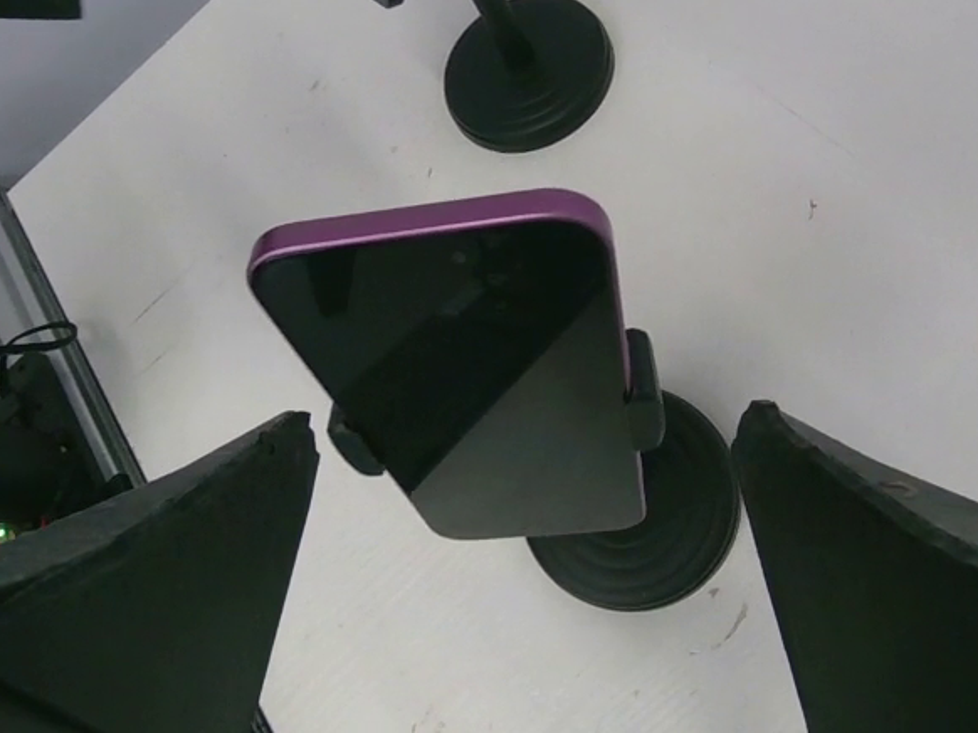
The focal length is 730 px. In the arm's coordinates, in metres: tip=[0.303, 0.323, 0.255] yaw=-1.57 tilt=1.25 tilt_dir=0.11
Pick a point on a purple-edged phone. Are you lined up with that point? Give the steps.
Purple-edged phone: at (441, 305)
Going straight down, the gripper lands at: (579, 459)
Gap right in the picture ≈ -0.010 m
Gap up in the picture ≈ 0.017 m
Picture right, in the arm's axes = (cos(yaw), sin(yaw)) = (cos(-1.57), sin(-1.57)) = (0.001, -1.000)
Picture up, in the arm's axes = (-sin(yaw), cos(yaw)) = (1.000, 0.001)
Move = gap right * picture right + gap up * picture up = -0.010 * (0.001, -1.000) + 0.017 * (1.000, 0.001) = (0.017, 0.010) m
Goal = tip + move = (0.303, 0.323) + (0.017, 0.010) = (0.320, 0.333) m
Distance to move = sqrt(0.017^2 + 0.010^2) = 0.01972 m
Lined up (within 0.02 m)? 0.01972 < 0.02, so yes
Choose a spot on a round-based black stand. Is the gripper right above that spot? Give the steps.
Round-based black stand: at (634, 569)
Going straight down, the gripper lands at: (579, 459)
Gap right in the picture ≈ -0.021 m, after correcting for the viewing angle (in raw pixels, the point is right of the landing spot)
Gap up in the picture ≈ -0.020 m
Picture right, in the arm's axes = (cos(yaw), sin(yaw)) = (cos(-1.57), sin(-1.57)) = (0.001, -1.000)
Picture up, in the arm's axes = (-sin(yaw), cos(yaw)) = (1.000, 0.001)
Move = gap right * picture right + gap up * picture up = -0.021 * (0.001, -1.000) + (-0.020) * (1.000, 0.001) = (-0.020, 0.021) m
Goal = tip + move = (0.303, 0.323) + (-0.020, 0.021) = (0.283, 0.344) m
Distance to move = sqrt((-0.020)^2 + 0.021^2) = 0.029 m
Lined up (within 0.02 m)? 0.029 >= 0.02, so no
